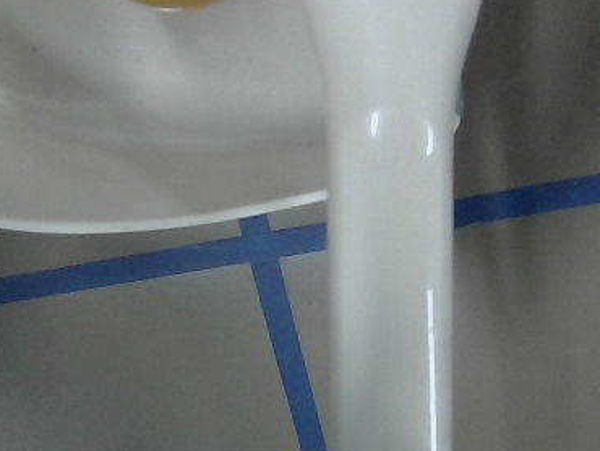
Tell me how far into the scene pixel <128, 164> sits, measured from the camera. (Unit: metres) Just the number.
0.228
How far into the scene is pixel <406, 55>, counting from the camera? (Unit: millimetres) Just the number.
127
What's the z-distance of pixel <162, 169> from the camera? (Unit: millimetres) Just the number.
226
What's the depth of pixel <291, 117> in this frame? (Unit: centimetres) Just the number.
22.6
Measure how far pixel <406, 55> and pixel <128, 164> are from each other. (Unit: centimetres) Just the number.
12.3
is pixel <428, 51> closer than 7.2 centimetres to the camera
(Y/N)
N
